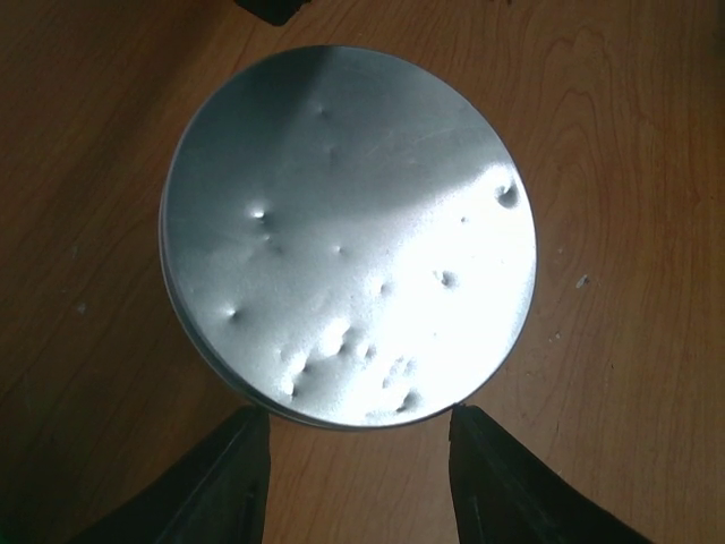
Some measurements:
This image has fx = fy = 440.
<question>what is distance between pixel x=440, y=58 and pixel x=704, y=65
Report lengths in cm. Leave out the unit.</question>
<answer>21.3</answer>
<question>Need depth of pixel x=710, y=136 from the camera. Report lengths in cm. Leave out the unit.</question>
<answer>29.6</answer>
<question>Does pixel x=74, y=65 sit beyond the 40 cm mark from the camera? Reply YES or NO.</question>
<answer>NO.</answer>
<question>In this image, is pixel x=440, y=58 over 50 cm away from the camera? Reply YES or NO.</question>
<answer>NO.</answer>
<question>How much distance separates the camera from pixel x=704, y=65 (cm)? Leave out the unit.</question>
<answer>32.0</answer>
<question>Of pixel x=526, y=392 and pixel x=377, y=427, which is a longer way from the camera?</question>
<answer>pixel x=526, y=392</answer>
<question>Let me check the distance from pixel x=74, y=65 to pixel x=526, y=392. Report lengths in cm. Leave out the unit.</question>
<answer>26.1</answer>
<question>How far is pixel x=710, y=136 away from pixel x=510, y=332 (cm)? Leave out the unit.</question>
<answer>30.4</answer>
